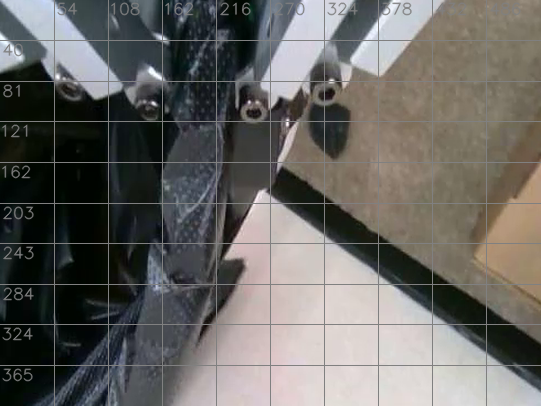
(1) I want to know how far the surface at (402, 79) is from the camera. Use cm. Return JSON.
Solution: {"estimate_cm": 42.0}
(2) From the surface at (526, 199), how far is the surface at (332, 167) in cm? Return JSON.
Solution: {"estimate_cm": 23.2}
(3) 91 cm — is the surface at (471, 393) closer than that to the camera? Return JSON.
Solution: {"estimate": true}
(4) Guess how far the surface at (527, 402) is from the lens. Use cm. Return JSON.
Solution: {"estimate_cm": 39.7}
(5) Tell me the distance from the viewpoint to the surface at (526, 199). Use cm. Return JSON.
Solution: {"estimate_cm": 34.5}
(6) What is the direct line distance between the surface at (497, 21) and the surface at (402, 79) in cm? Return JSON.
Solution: {"estimate_cm": 9.9}
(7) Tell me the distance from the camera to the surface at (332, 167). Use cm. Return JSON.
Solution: {"estimate_cm": 51.6}
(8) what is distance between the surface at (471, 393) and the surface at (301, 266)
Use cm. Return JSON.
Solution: {"estimate_cm": 20.9}
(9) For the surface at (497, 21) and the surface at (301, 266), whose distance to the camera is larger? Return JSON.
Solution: {"estimate": "surface at (301, 266)"}
